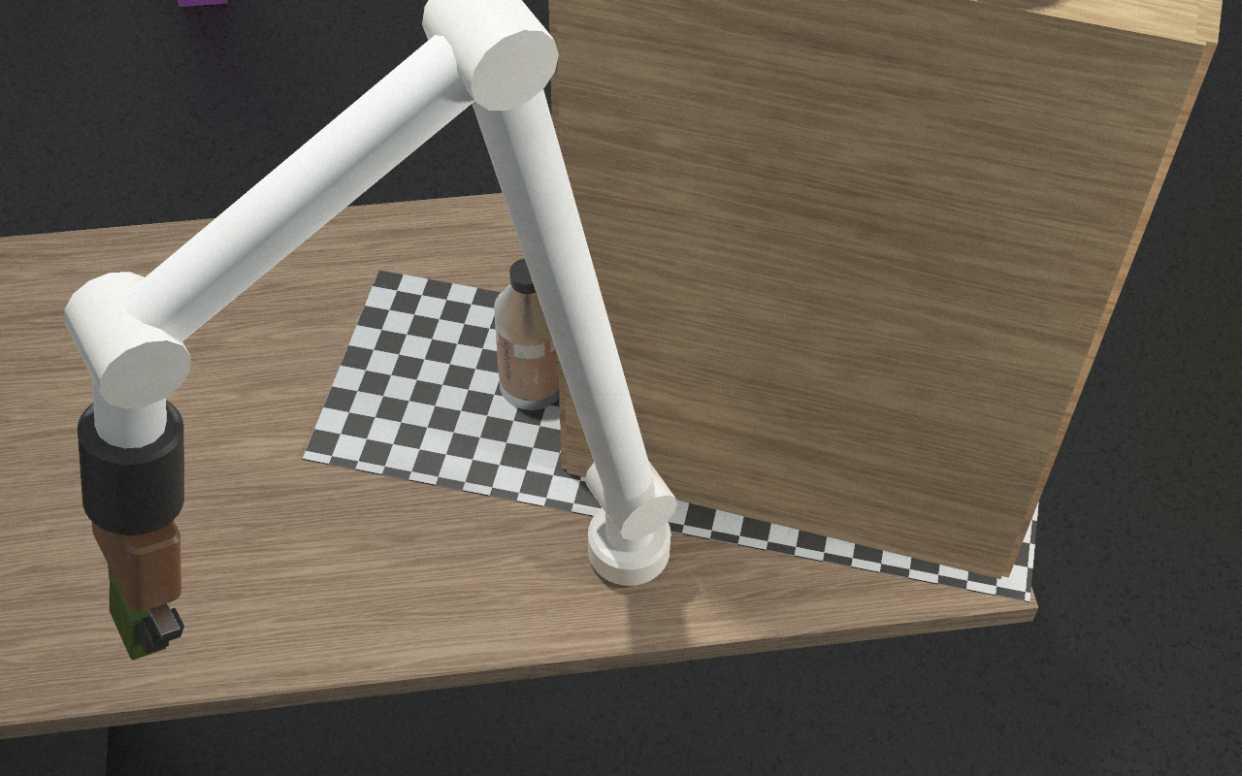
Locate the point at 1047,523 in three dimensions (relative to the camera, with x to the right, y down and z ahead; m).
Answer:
(0.643, 0.204, 2.547)

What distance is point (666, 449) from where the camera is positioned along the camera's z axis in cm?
146.3

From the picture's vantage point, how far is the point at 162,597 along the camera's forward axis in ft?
3.601

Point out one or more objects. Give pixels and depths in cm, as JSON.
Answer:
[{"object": "bottle", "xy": [524, 344], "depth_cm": 150.0}]

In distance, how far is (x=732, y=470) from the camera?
1.461 metres

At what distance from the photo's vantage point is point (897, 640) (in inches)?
95.46

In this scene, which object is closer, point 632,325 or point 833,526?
point 632,325

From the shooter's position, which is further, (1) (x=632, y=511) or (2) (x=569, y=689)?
(2) (x=569, y=689)

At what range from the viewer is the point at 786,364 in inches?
52.14

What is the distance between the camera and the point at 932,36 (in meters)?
1.033

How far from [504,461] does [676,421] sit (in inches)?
7.79

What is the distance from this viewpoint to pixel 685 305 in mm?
1302

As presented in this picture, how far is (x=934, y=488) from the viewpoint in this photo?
1.399m

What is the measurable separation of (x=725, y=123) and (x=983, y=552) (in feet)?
1.667

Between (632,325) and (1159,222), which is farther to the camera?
(1159,222)

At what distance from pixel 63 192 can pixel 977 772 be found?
5.898ft

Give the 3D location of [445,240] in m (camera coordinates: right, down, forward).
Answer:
(-0.177, -0.149, 1.706)

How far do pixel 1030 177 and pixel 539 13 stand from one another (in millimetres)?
2232
